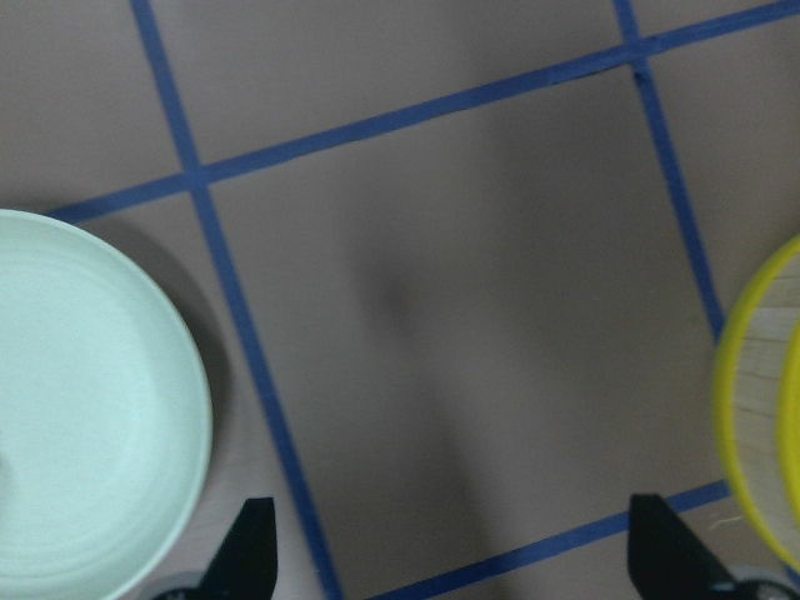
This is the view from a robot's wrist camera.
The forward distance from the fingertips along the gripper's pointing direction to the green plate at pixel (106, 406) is 13.5cm.
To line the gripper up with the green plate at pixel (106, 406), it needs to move 16.4cm to the left.
